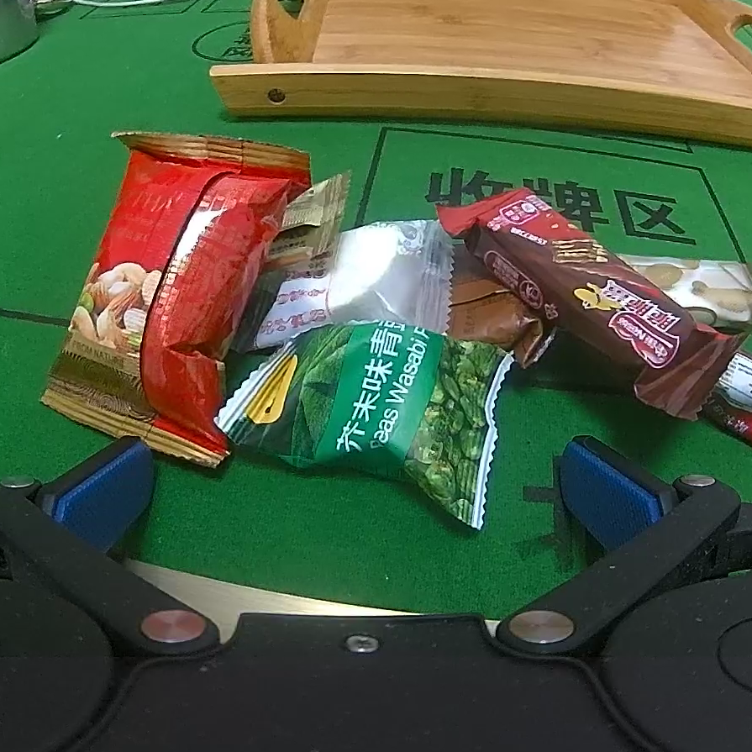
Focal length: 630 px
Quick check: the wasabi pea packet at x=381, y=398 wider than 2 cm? yes
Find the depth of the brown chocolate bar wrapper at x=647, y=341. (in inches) About 5.6 in from the camera.
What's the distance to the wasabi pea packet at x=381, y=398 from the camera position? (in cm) 14.5 cm from the camera.
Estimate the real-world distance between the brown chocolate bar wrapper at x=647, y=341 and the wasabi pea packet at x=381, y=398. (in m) Estimated: 0.067 m.
